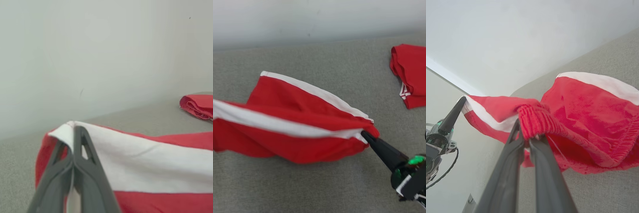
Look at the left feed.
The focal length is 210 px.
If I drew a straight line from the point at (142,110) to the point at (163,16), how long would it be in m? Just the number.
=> 0.312
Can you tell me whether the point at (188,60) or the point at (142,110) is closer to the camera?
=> point at (142,110)
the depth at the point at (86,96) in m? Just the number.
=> 0.594
